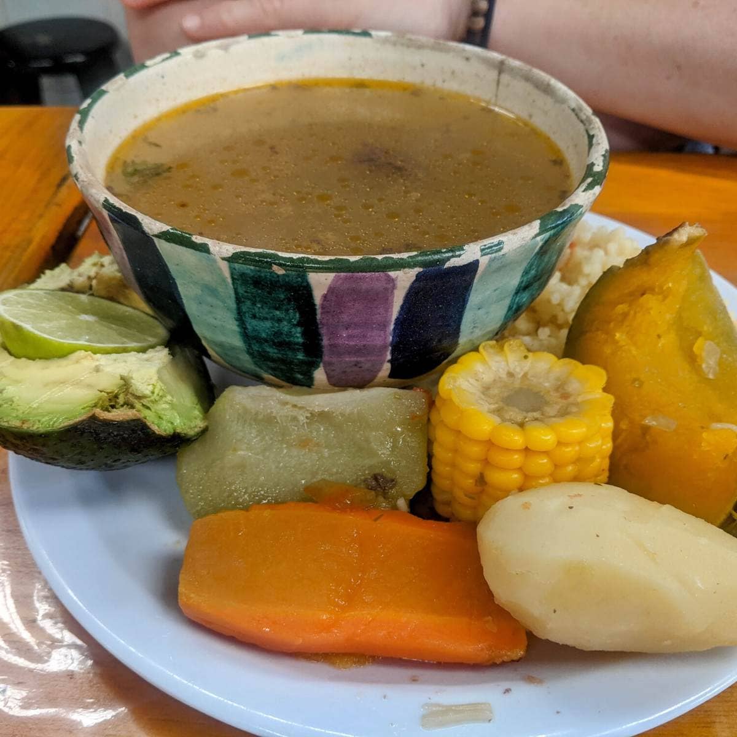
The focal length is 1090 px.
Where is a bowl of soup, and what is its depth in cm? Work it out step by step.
Pixel: (336, 196)
Edges: (78, 185), (590, 200)
Size in the image = sqrt((590 - 78)^2 + (200 - 185)^2) = 512 px
Real size ≈ 15.6 cm
Depth = focal length * real size / size in the image = 1090 * 15.6 / 512 = 33.2 cm
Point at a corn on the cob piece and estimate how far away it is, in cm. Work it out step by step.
Pixel: (515, 427)
Edges: (431, 462), (602, 388)
Size in the image = sqrt((602 - 431)^2 + (462 - 388)^2) = 186 px
Real size ≈ 5.0 cm
Depth = focal length * real size / size in the image = 1090 * 5.0 / 186 = 29.3 cm
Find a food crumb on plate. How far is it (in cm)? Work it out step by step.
Pixel: (454, 715)
Edges: (421, 718), (493, 711)
Size in the image = sqrt((493 - 421)^2 + (718 - 711)^2) = 72 px
Real size ≈ 1.7 cm
Depth = focal length * real size / size in the image = 1090 * 1.7 / 72 = 25.7 cm
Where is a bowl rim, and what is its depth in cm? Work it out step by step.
Pixel: (356, 261)
Edges: (69, 162), (607, 169)
Size in the image = sqrt((607 - 69)^2 + (169 - 162)^2) = 538 px
Real size ≈ 14.3 cm
Depth = focal length * real size / size in the image = 1090 * 14.3 / 538 = 29.0 cm
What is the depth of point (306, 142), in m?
0.366
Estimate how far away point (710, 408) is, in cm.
29.8
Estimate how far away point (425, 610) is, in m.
0.273
